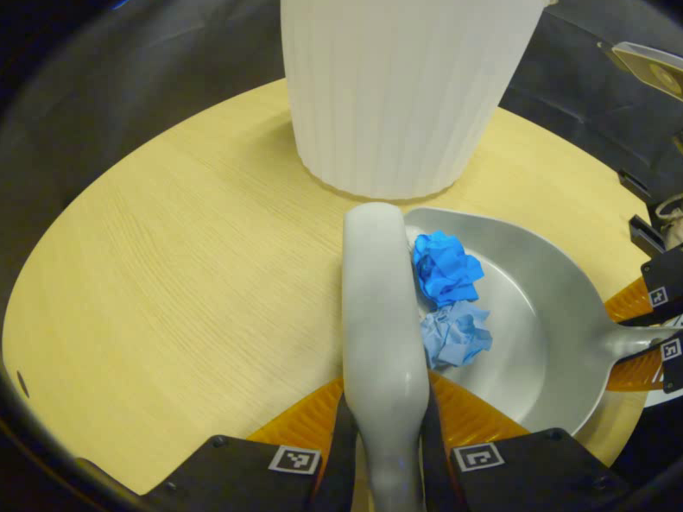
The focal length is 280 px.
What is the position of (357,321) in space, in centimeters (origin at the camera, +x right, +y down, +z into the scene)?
(0.7, 3.3, 11.8)

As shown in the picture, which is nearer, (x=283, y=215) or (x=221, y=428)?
(x=221, y=428)

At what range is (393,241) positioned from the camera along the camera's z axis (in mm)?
139

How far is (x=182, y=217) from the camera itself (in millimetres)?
243

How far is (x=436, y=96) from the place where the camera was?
0.463 ft

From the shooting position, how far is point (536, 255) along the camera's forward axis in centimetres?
17.7

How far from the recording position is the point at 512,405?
0.145m

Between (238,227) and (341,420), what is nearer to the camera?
(341,420)

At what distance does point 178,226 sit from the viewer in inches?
9.30

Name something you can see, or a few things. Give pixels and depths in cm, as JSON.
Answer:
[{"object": "broom", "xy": [377, 300], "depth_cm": 12.0}, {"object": "dustpan", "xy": [548, 343], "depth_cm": 16.5}]

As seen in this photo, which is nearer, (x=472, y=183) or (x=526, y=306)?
(x=526, y=306)

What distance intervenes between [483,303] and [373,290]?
118 millimetres

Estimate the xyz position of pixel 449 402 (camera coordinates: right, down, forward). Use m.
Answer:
(0.044, 0.073, 0.098)

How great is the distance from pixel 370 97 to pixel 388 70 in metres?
0.026

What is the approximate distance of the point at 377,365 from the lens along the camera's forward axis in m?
0.104

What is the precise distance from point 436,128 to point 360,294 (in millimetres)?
144

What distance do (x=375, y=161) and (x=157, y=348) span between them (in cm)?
24.3

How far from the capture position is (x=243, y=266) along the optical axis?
21.3 cm
